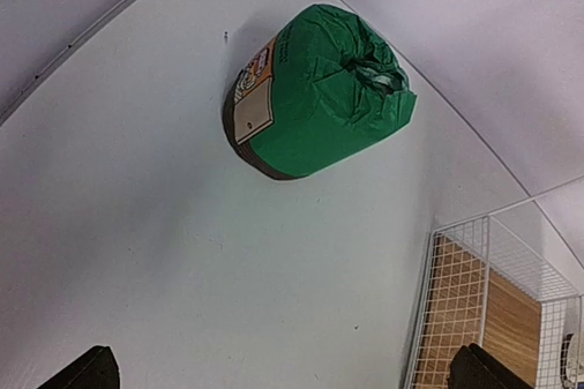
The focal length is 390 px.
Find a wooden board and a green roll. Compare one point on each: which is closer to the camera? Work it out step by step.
Wooden board: at (454, 311), depth ≈ 39.8 cm
Green roll: at (323, 92), depth ≈ 24.9 cm
Comparison: 24.9 < 39.8
Closer to the camera: green roll
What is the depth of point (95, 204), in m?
0.260
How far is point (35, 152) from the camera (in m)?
0.247
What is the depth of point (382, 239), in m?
0.392
